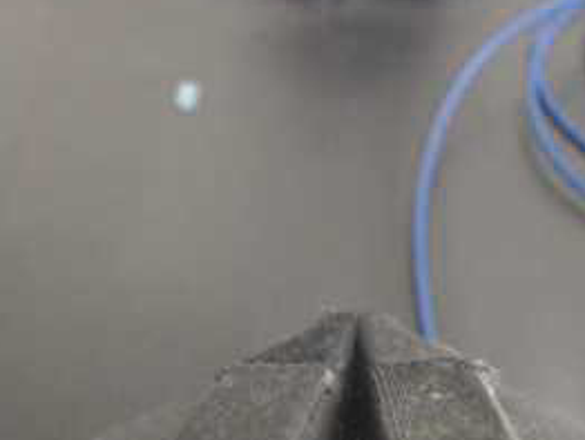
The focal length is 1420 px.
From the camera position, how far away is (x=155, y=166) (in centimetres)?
50.7

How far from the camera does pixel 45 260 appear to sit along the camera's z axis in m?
0.467

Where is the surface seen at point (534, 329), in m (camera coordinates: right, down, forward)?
(0.075, 0.034, 0.437)

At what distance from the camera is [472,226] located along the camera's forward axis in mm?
478

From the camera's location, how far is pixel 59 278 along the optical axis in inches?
18.08

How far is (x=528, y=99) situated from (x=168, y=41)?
0.147 meters

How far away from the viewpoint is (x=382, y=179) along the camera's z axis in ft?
1.635

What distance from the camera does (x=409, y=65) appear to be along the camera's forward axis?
559mm

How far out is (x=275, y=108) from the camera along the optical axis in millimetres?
536

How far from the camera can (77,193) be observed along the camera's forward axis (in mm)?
495

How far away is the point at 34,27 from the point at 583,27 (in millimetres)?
222

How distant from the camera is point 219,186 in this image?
1.632 ft

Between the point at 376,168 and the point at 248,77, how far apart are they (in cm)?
7.8

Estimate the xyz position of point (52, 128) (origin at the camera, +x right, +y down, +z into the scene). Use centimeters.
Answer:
(-8.7, -3.3, 52.8)

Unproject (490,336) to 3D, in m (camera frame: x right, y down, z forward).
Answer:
(0.061, 0.036, 0.434)
